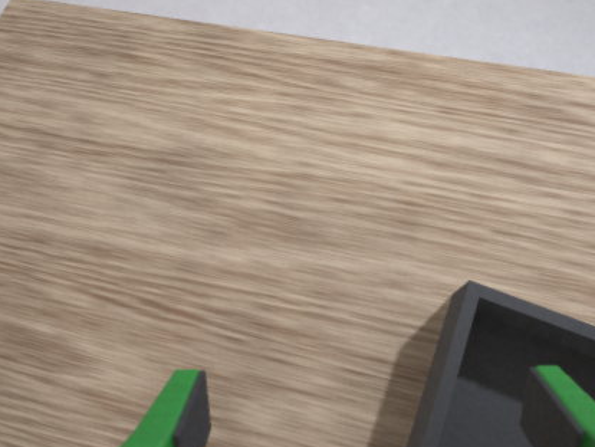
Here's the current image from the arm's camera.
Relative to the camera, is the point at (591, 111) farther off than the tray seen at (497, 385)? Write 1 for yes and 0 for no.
1

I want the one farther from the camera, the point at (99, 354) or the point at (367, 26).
the point at (367, 26)

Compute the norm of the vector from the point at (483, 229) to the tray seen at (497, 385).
2.6 in

